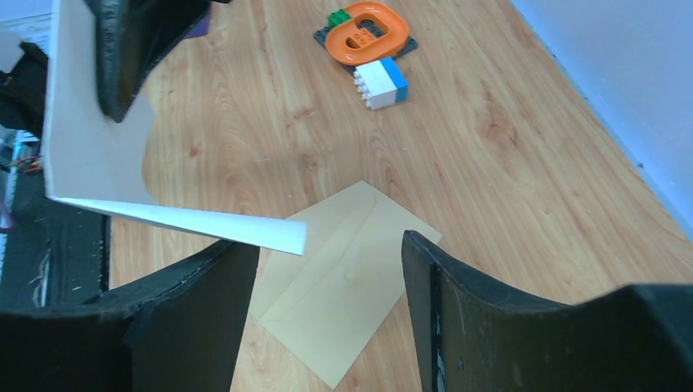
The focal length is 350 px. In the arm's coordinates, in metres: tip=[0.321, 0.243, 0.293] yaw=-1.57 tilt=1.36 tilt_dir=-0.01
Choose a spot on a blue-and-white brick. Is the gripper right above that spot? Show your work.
Blue-and-white brick: at (381, 83)
Spot straight below the gripper: (335, 325)
Gap right in the picture: about 0.065 m
Gap up in the picture: about 0.331 m
Picture right, in the arm's axes = (cos(yaw), sin(yaw)) = (cos(-1.57), sin(-1.57)) = (0.001, -1.000)
Picture up, in the arm's axes = (-sin(yaw), cos(yaw)) = (1.000, 0.001)
Move = gap right * picture right + gap up * picture up = 0.065 * (0.001, -1.000) + 0.331 * (1.000, 0.001) = (0.331, -0.065) m
New position = tip + move = (0.321, 0.243) + (0.331, -0.065) = (0.652, 0.178) m
Length of the move = sqrt(0.331^2 + (-0.065)^2) = 0.337 m
Lined up (within 0.02 m)? 0.337 >= 0.02, so no
